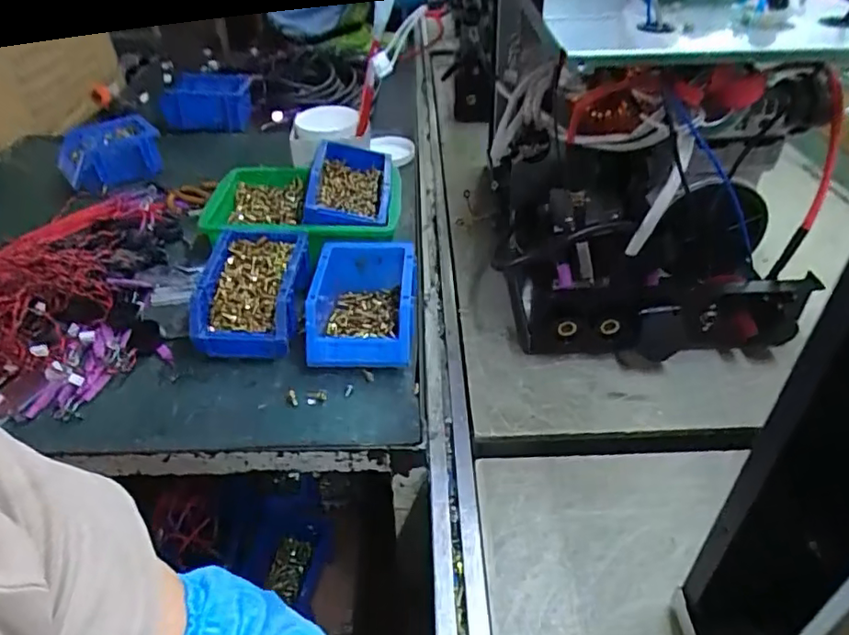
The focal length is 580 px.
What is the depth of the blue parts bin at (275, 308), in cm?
66.0
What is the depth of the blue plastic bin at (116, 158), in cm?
93.7
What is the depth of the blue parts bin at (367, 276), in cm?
64.4
